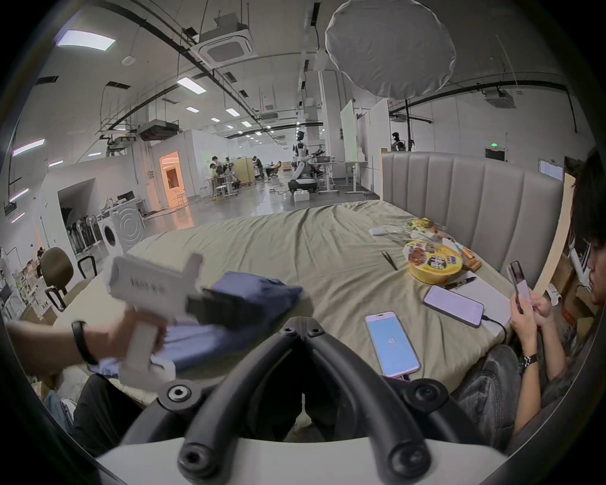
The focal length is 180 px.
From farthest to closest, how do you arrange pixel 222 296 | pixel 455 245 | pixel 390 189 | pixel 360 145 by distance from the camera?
pixel 360 145 → pixel 390 189 → pixel 455 245 → pixel 222 296

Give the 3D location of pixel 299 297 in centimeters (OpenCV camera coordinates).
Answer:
(-0.9, 13.7, 43.5)

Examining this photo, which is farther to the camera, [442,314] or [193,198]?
[193,198]

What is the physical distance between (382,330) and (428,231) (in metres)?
0.438

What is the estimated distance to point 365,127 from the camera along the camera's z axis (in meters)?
3.127

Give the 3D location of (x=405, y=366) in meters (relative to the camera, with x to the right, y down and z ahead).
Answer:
(0.178, 0.216, 0.229)

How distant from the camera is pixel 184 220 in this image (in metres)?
3.834

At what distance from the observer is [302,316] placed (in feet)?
1.260

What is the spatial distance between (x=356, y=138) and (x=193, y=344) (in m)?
4.193

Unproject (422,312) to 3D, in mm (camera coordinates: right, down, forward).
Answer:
(275, 160, 334)

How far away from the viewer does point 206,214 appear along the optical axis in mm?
3961

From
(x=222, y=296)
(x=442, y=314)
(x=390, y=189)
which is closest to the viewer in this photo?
(x=222, y=296)

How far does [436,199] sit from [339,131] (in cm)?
579.2

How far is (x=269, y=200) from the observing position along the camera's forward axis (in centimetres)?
424.2

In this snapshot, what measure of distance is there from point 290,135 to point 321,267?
25.779 feet

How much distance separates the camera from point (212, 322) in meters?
0.232

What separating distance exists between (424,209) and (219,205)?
500.8cm

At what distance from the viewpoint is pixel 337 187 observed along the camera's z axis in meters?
4.633

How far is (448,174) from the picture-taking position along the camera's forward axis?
544 mm

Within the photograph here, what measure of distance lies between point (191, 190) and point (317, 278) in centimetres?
762.5

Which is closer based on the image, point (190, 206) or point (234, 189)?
point (190, 206)

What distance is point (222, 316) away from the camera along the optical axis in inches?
9.70

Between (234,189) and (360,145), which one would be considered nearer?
(360,145)
